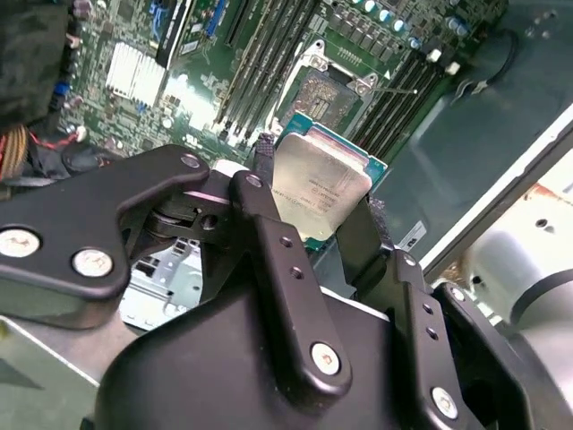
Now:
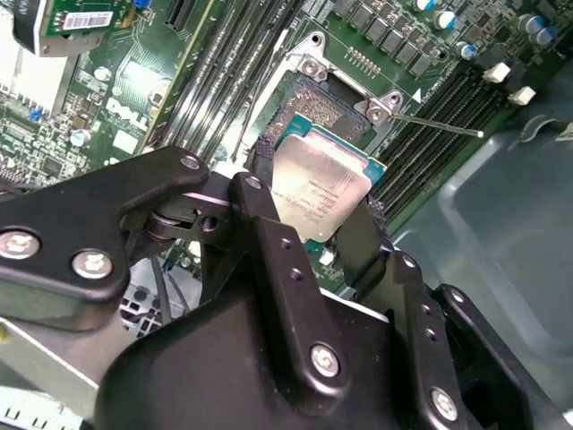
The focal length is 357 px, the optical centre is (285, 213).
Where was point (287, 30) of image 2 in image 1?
[301, 41]
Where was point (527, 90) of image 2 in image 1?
[454, 64]
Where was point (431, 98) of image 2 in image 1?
[397, 76]
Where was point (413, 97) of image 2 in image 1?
[384, 75]
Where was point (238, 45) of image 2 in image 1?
[270, 52]
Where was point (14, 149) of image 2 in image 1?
[123, 134]
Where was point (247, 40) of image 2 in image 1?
[275, 49]
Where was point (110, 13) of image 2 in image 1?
[196, 42]
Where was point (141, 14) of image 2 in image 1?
[209, 39]
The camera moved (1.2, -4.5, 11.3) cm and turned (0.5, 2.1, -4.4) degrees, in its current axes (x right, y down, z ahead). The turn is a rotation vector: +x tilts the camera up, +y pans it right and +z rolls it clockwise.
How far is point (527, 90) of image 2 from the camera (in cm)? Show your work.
Same point in image 1: (454, 64)
Lens distortion: small
Corrected for the turn = (454, 64) rotated by (-0.5, -2.1, 4.4) degrees = (448, 83)
Shift in x = 448 − 527 = -79 px
Pixels from centre = 448 − 285 = 163 px
Depth = (focal length × move right − pixels from centre × move ahead) ÷ shift = (357 × 1.2 − 163 × 11.3) ÷ (-79) = (428.4 − 1841.9) ÷ (-79) = -1413.5 ÷ (-79) = 17.9 cm
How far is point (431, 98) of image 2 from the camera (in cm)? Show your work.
Same point in image 1: (397, 76)
Lens distortion: small
Corrected for the turn = (397, 76) rotated by (-0.5, -2.1, 4.4) degrees = (392, 89)
Shift in x = 392 − 431 = -39 px
Pixels from centre = 392 − 285 = 107 px
Depth = (focal length × move right − pixels from centre × move ahead) ÷ shift = (357 × 1.2 − 107 × 11.3) ÷ (-39) = (428.4 − 1209.1) ÷ (-39) = -780.7 ÷ (-39) = 20.0 cm
